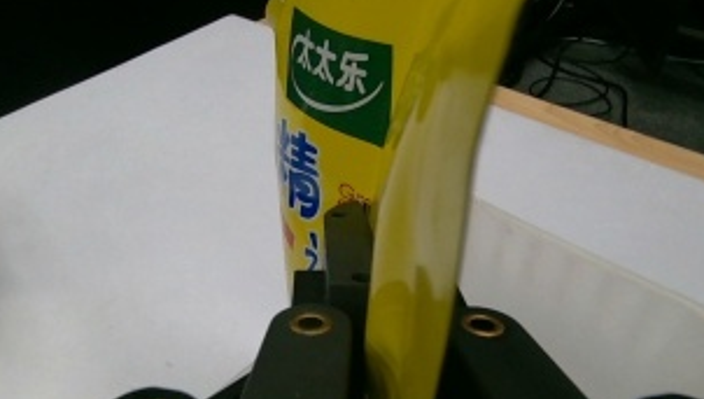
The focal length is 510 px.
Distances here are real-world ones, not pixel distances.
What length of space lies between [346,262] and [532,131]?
0.348 m

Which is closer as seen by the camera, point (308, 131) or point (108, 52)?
point (308, 131)

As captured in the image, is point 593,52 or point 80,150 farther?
point 593,52

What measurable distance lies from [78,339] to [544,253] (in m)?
0.265

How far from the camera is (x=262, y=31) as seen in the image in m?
0.603

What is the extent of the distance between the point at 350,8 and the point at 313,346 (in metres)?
0.063

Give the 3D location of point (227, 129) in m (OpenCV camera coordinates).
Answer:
(-0.112, -0.062, 0.453)

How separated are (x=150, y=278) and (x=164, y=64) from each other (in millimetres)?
325

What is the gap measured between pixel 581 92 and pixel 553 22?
29.2 centimetres

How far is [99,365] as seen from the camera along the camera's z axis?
27.8cm

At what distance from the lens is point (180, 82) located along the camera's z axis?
52.8cm

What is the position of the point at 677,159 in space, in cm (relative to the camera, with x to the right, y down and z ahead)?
(24.0, -2.9, 38.9)

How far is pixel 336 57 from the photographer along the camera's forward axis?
0.106 meters

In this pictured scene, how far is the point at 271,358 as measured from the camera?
66mm

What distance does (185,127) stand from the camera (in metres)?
0.462

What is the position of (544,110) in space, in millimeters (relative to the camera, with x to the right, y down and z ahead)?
(167, -77, 455)

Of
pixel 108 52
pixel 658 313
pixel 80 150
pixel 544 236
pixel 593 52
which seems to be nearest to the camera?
pixel 658 313

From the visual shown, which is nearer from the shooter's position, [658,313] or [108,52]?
[658,313]

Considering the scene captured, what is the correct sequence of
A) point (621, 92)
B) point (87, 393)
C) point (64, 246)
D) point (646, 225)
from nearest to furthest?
point (87, 393), point (646, 225), point (64, 246), point (621, 92)

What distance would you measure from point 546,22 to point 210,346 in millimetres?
1782

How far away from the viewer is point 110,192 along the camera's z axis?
39.9cm

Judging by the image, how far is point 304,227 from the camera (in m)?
0.157

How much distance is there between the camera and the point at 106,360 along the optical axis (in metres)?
0.280
